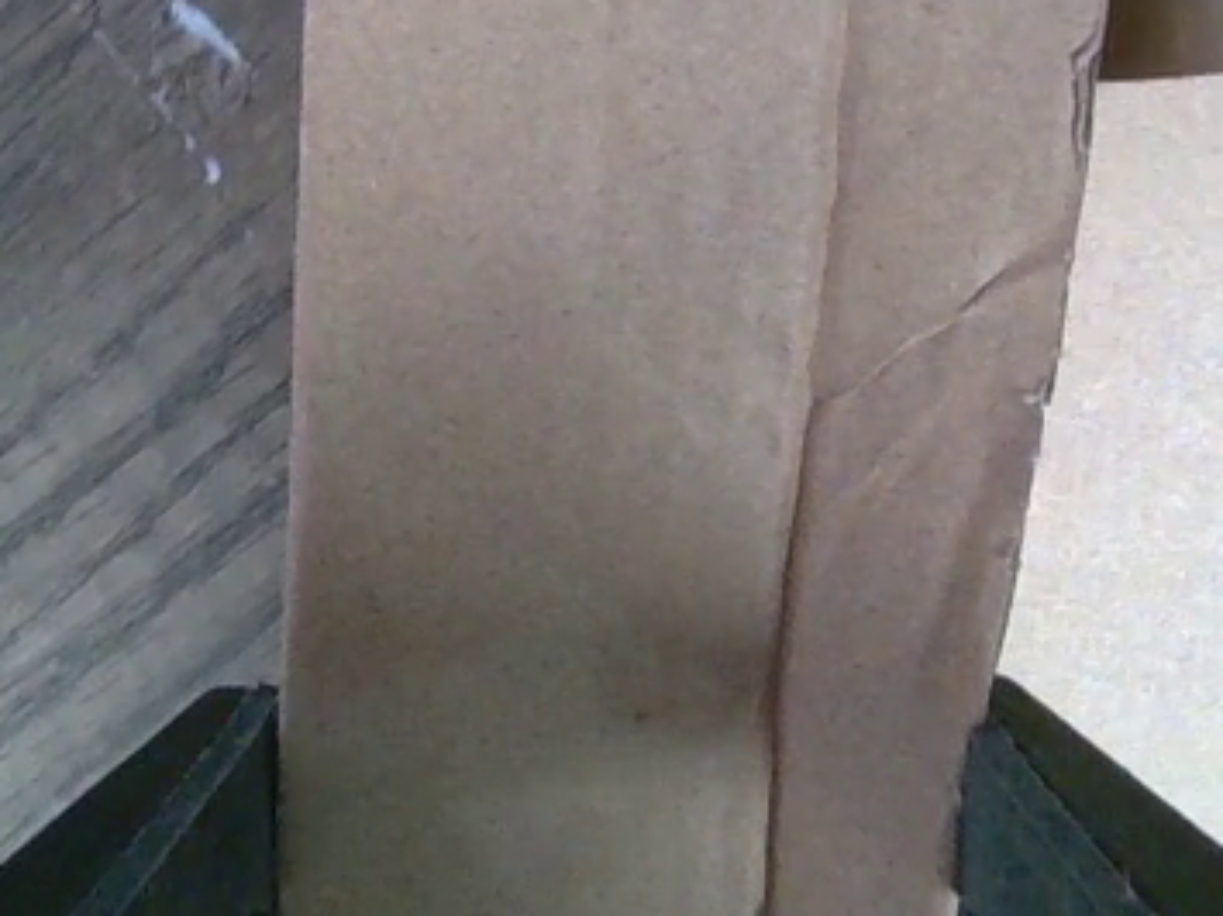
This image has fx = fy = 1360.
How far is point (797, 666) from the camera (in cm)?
8.6
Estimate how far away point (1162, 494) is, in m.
0.183
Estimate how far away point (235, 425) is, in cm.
17.5
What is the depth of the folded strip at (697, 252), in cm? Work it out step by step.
Physical span ≈ 4.7 cm
Endpoints: (297, 236), (1068, 268)
Apparent span = √((1068 - 297)² + (268 - 236)²) = 772 px
Distance = focal length · physical span / apparent span = 1360 · 4.7 / 772 = 8.3 cm
